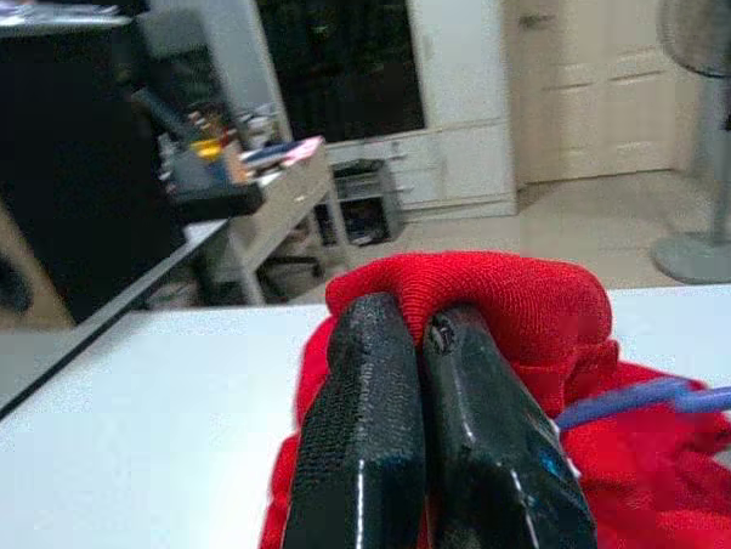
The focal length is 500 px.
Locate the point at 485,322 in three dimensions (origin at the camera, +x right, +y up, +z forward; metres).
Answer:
(0.020, -0.008, 0.082)

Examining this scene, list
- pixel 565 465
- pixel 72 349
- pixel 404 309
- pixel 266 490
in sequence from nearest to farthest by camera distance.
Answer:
pixel 565 465
pixel 404 309
pixel 266 490
pixel 72 349

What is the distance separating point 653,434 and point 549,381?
9.62 inches

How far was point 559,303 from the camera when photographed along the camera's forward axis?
102 millimetres

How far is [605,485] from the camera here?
0.23 metres

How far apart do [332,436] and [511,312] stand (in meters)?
0.05

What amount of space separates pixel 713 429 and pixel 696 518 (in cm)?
11.5

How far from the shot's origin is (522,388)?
0.214 ft

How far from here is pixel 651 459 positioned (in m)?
0.28

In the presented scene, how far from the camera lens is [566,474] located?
0.06m

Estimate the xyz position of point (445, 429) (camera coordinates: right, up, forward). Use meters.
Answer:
(0.010, -0.019, 0.060)

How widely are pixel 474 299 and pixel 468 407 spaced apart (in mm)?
28

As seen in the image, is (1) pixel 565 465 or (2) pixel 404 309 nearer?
(1) pixel 565 465

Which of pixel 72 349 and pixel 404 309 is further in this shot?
pixel 72 349

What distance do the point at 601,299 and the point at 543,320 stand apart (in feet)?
0.24

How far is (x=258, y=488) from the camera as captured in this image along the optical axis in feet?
1.16

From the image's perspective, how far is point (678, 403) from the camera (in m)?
0.17

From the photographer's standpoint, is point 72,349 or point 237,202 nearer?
point 72,349

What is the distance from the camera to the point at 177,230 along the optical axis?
0.88m

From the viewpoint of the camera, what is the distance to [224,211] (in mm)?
970

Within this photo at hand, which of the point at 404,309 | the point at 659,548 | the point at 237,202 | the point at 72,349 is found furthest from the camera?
the point at 237,202

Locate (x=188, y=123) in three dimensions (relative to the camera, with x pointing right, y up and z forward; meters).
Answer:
(-0.378, 0.323, 1.049)

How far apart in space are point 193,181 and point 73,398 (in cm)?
60.9
